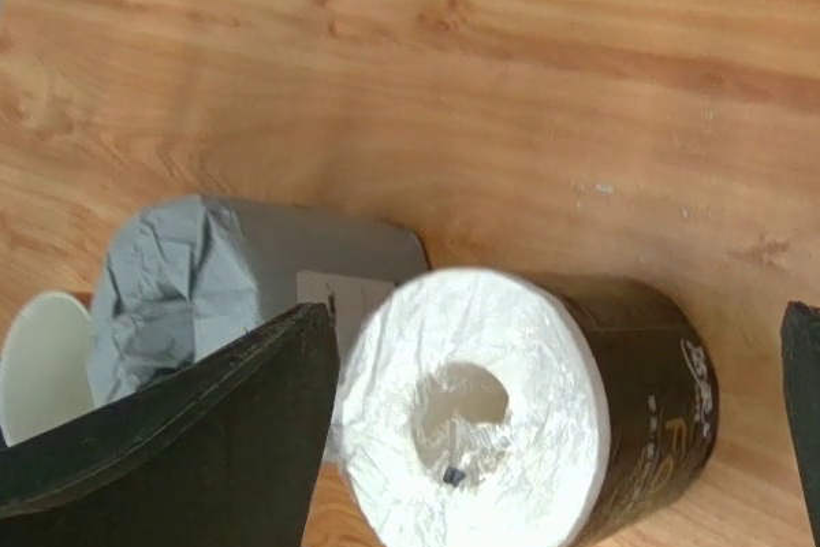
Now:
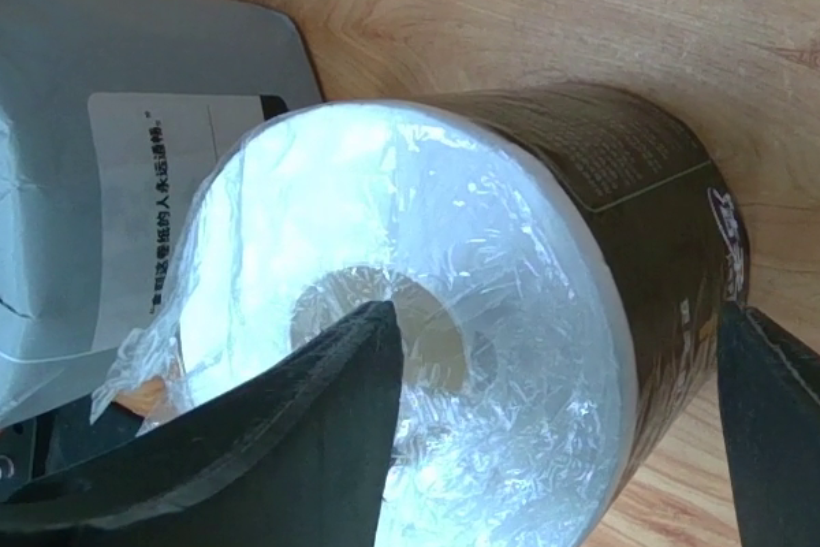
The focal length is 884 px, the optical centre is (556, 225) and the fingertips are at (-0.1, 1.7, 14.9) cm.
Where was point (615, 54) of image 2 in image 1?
[629, 257]
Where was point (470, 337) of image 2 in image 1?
[515, 403]
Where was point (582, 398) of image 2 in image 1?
[577, 437]
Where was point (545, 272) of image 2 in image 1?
[560, 365]
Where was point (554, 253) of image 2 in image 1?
[565, 354]
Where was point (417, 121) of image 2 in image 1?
[491, 279]
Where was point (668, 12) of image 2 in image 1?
[662, 230]
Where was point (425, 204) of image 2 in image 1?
[493, 327]
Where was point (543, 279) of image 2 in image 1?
[559, 370]
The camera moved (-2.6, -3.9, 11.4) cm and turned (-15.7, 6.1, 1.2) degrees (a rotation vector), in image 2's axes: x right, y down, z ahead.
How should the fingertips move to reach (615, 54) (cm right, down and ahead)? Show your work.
Match in image 1: (629, 257)
Lens distortion: small
Without the rotation = (629, 257) rotated by (15.7, -6.1, -1.2) degrees = (533, 10)
Disparity in x = 533 - 615 = -82 px
Pixels from centre = 533 - 556 = -23 px
Depth = (focal length · move right - pixels from centre · move ahead) / disparity = (884 · (-2.6) - (-23) · 11.4) / (-82) = (-2298.4 - (-262.2)) / (-82) = -2036.2 / (-82) = 24.8 cm
Right of the camera = (x - centre x) · depth / focal length = (615 - 556) · 24.8 / 884 = 1.7 cm
Down from the camera = (y - centre y) · depth / focal length = (54 - 225) · 24.8 / 884 = -4.8 cm
From the fingertips = (right, down, depth) - fingertips = (1.7, -4.8, 24.8) - (-0.1, 1.7, 14.9) = (1.8, -6.5, 9.9) cm
If I closed now, would that point be between the fingertips? no
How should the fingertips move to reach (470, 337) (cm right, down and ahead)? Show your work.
Match in image 1: (515, 403)
Lens distortion: small
Without the rotation = (515, 403) rotated by (15.7, -6.1, -1.2) degrees = (422, 160)
Disparity in y = 160 - 337 = -177 px
Pixels from centre = 160 - 225 = -65 px
Depth = (focal length · move down - pixels from centre · move ahead) / disparity = (884 · (-3.9) - (-65) · 11.4) / (-177) = (-3447.6 - (-741)) / (-177) = -2706.6 / (-177) = 15.3 cm
Right of the camera = (x - centre x) · depth / focal length = (470 - 556) · 15.3 / 884 = -1.5 cm
Down from the camera = (y - centre y) · depth / focal length = (337 - 225) · 15.3 / 884 = 1.9 cm
From the fingertips = (right, down, depth) - fingertips = (-1.5, 1.9, 15.3) - (-0.1, 1.7, 14.9) = (-1.4, 0.2, 0.4) cm
If I closed now, would that point be between the fingertips? yes
